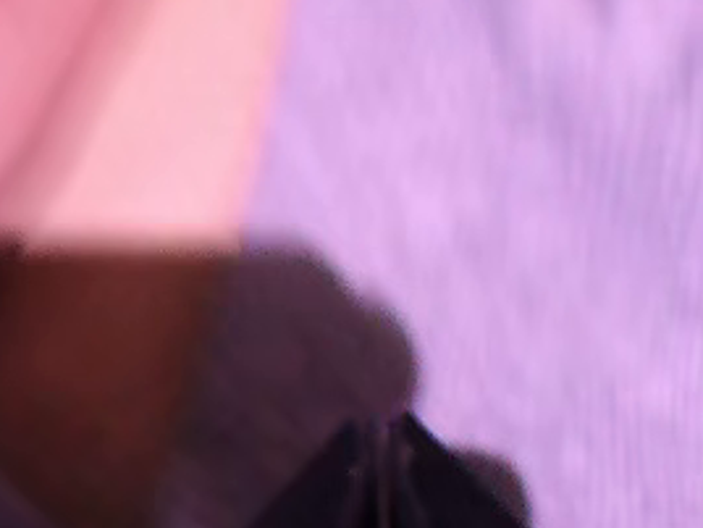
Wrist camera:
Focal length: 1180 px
Along the camera's viewing axis, pixel (53, 219) is 19.4 centimeters out.
The estimated depth of pixel (247, 400) from the camera is 18.5 centimeters.
The camera sees pixel (693, 85) at a depth of 20.1 centimeters.
The distance of pixel (153, 348) from pixel (247, 400) is about 1.7 centimeters.
The range from the camera to pixel (373, 337) is 18.8 centimeters.
In camera coordinates, pixel (153, 348) has a depth of 18.8 centimeters.
